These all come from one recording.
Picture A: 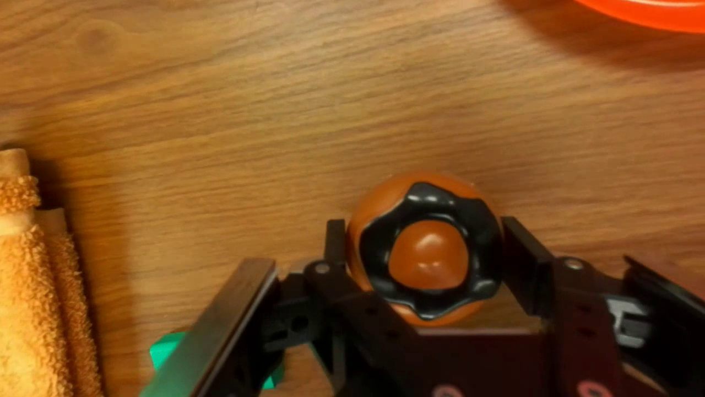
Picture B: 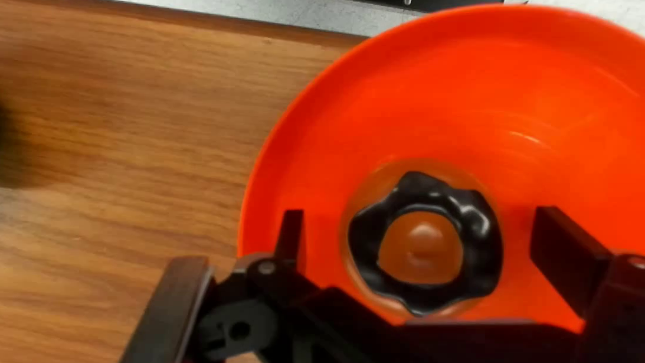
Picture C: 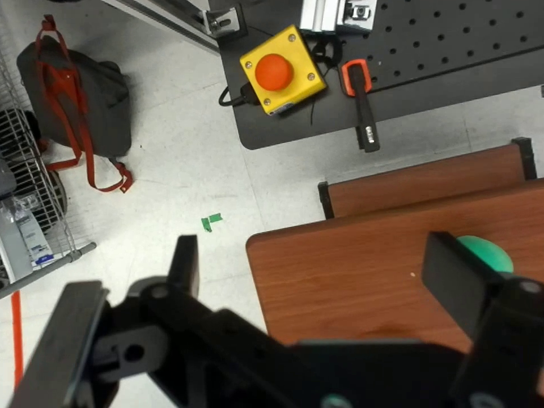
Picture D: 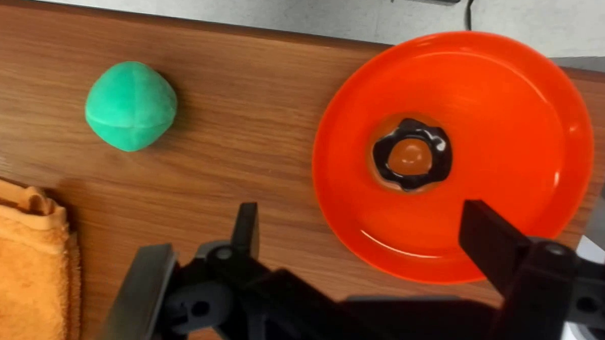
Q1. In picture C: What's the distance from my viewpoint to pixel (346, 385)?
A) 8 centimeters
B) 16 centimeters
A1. A)

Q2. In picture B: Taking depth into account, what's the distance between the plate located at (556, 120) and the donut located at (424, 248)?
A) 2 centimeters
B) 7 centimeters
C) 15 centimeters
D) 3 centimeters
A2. B)

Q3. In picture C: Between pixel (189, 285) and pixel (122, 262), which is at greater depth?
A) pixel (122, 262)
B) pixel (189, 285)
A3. A)

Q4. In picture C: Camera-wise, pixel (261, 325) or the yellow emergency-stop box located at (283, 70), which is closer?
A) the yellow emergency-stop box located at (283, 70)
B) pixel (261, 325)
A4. A)

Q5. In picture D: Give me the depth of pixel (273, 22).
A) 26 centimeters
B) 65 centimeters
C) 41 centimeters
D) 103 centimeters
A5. D)

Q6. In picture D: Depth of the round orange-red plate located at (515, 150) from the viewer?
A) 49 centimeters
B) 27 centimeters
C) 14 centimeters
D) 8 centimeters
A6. B)

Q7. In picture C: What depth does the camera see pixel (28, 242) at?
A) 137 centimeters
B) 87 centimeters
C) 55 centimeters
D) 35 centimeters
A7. A)

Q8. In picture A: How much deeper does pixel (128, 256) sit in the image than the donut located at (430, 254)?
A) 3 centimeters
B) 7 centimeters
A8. B)

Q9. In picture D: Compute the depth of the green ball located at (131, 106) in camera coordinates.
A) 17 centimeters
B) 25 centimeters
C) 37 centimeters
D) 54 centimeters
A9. B)

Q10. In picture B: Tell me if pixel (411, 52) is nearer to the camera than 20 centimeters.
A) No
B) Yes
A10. B)

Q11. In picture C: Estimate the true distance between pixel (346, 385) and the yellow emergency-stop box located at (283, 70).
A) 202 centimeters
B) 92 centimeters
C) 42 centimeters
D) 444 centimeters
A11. C)

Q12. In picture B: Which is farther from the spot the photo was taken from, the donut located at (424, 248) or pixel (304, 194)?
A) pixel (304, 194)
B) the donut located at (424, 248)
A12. A)

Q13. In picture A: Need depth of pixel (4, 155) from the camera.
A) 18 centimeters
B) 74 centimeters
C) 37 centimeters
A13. A)

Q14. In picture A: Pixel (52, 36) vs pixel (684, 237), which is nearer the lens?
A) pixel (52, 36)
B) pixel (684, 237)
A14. B)

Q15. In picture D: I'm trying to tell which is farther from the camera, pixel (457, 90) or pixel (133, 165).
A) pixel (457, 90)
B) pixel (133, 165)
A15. B)

